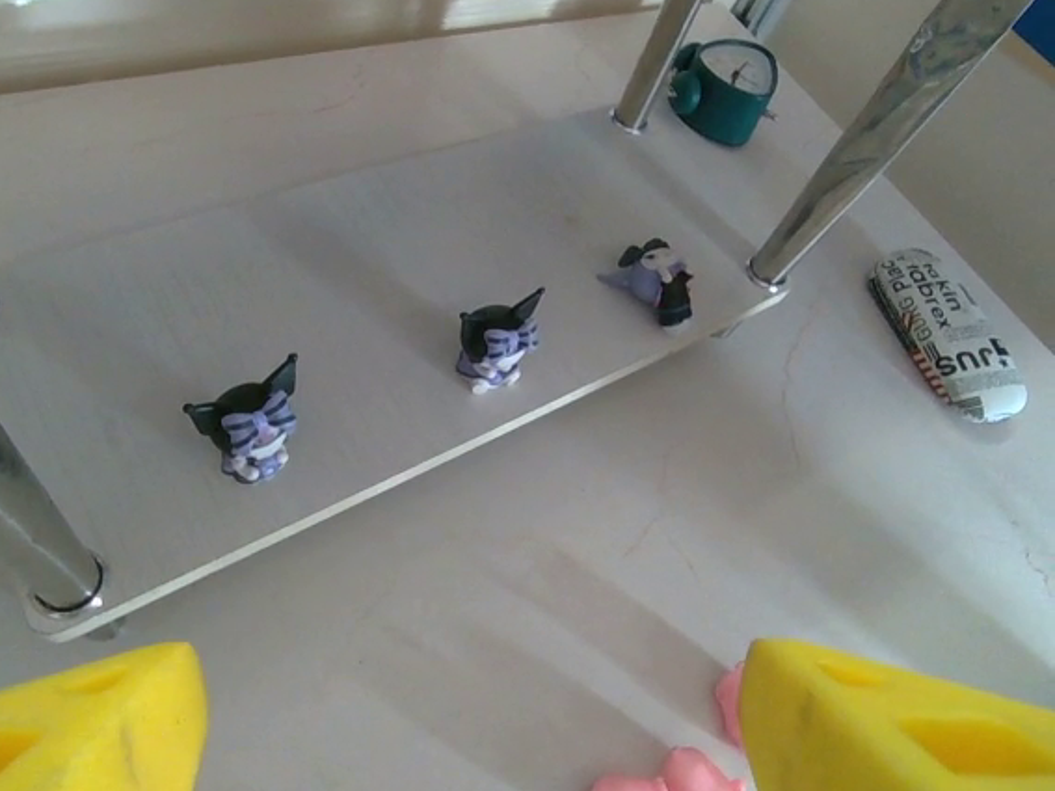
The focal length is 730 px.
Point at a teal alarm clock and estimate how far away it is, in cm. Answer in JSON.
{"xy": [726, 92], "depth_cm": 63.6}
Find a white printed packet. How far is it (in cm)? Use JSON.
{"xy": [953, 332], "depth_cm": 56.9}
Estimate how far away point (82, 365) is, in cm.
36.5
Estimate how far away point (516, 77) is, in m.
0.664
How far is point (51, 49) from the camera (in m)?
0.526
